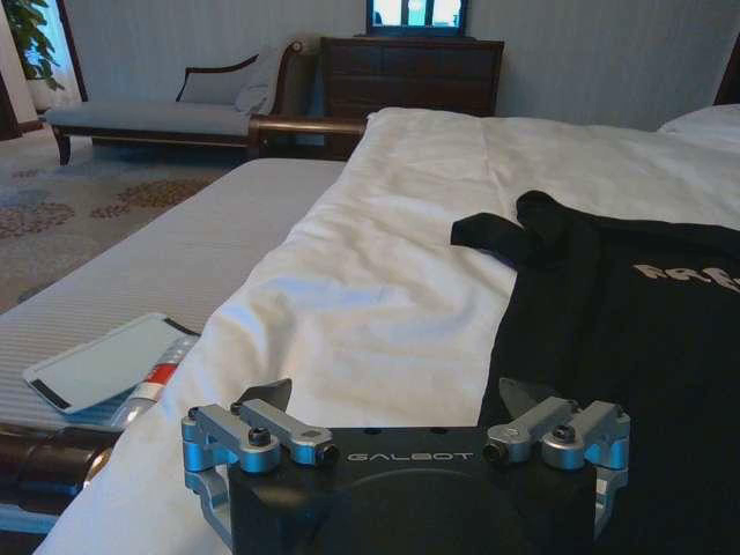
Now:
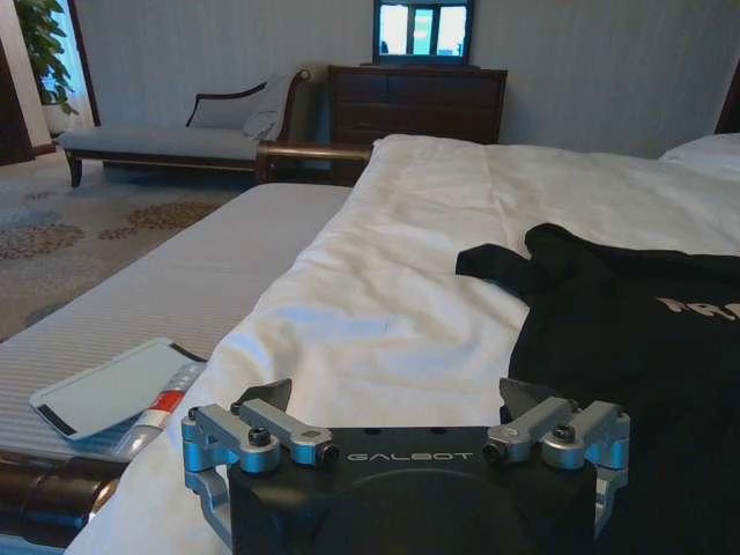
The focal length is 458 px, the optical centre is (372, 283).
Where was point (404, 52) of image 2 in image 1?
[398, 23]
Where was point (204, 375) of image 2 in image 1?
[197, 345]
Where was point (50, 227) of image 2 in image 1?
[40, 205]
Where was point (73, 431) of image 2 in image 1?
[67, 405]
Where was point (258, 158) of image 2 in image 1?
[250, 134]
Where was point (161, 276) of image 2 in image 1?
[153, 252]
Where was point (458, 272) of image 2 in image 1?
[453, 242]
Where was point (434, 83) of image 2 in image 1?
[429, 55]
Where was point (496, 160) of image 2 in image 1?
[492, 132]
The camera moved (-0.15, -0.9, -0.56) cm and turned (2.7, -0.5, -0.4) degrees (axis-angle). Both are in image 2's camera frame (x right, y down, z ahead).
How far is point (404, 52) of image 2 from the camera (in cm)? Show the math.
Same point in image 1: (398, 23)
Lens distortion: small
With the camera's turn undone = (398, 23) rotated by (-2.7, 0.5, 0.4) degrees = (403, 51)
Shift in x = 403 - 404 = -1 px, too small to triangulate
Depth by eye: about 329.0 cm
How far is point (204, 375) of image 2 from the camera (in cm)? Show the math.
Same point in image 1: (197, 345)
Lens distortion: small
With the camera's turn undone = (197, 345) rotated by (-2.7, 0.5, 0.4) degrees = (200, 366)
Shift in y = 366 - 375 = -9 px, too small to triangulate
Depth by eye: about 41.0 cm
